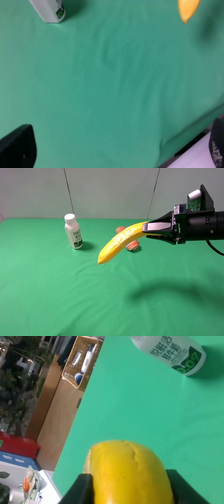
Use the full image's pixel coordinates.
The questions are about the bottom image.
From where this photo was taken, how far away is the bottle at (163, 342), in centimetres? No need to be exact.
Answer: Its depth is about 36 centimetres.
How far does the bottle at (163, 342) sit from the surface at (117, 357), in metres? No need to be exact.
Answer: Around 0.34 metres.
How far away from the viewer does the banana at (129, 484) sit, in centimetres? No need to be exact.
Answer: Estimated at 9 centimetres.
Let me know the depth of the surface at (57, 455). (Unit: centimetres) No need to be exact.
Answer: The surface at (57, 455) sits about 268 centimetres away.
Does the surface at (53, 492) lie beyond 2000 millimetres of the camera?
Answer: nope
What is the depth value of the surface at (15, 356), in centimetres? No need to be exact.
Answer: It's 369 centimetres away.
